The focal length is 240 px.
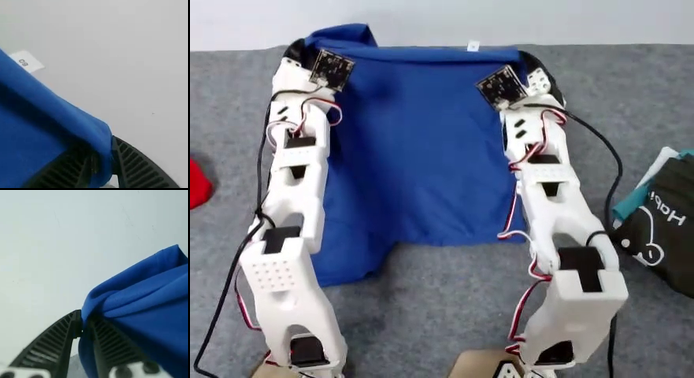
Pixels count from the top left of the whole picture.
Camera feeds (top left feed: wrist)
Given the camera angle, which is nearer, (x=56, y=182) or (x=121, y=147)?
(x=56, y=182)

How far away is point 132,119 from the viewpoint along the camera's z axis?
316 millimetres

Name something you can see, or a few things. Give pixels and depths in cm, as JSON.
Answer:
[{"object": "small white tag", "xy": [26, 61], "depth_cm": 31.6}]

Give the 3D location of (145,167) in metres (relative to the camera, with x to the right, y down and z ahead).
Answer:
(0.022, 0.032, 0.100)

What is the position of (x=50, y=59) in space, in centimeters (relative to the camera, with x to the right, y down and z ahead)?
(-5.4, -4.3, 31.2)

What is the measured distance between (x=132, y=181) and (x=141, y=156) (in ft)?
0.056

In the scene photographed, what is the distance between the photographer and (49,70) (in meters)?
0.316

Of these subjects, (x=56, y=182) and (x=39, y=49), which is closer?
(x=56, y=182)

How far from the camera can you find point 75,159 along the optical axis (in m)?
0.112

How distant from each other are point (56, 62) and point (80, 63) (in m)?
0.030

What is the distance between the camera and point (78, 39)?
1.004ft

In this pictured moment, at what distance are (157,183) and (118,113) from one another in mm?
230

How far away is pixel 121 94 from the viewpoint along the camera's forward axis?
12.42 inches

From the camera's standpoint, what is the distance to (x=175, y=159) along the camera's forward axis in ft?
1.000

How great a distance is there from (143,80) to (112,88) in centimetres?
4.3

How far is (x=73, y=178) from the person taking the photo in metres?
0.098

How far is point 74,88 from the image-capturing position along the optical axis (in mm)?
320
